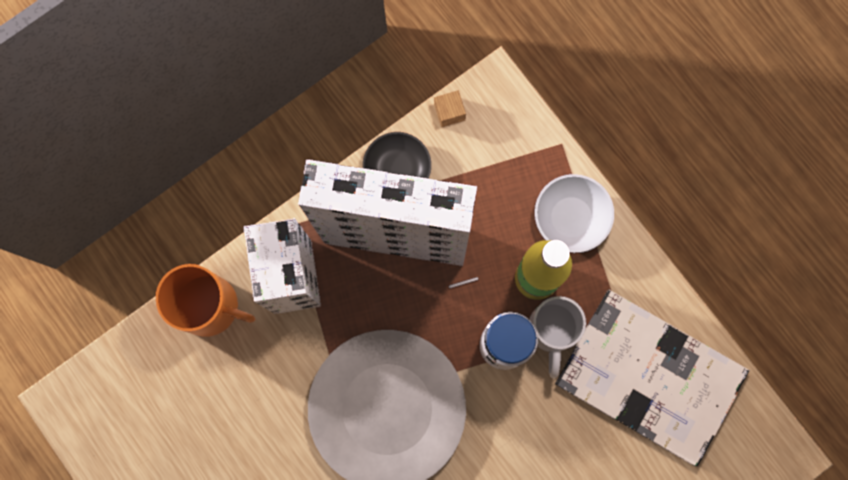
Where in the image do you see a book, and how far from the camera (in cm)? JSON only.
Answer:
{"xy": [652, 378], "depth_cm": 140.9}

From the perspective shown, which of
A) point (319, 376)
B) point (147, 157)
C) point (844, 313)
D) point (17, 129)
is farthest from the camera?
point (844, 313)

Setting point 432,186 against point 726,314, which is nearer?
point 432,186

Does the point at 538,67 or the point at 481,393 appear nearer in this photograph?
the point at 481,393

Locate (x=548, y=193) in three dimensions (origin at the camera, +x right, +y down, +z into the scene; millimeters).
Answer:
(169, -63, 1445)

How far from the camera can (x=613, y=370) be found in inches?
55.55

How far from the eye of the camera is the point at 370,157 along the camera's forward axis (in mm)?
1464

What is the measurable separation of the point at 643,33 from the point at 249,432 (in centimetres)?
127.1

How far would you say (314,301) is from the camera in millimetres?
1376

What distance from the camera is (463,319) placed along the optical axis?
144.1 centimetres

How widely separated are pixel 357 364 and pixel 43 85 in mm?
591

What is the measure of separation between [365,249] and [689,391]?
0.47m

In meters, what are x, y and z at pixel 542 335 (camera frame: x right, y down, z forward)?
(0.160, 0.129, 1.432)

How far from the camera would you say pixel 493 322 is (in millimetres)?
1296

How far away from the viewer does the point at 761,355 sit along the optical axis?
2123 millimetres

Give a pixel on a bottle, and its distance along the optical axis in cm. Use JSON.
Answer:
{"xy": [543, 269], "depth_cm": 126.7}

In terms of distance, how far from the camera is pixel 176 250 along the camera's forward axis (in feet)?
7.11

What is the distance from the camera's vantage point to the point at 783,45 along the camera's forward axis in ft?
7.29

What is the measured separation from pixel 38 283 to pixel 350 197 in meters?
1.21
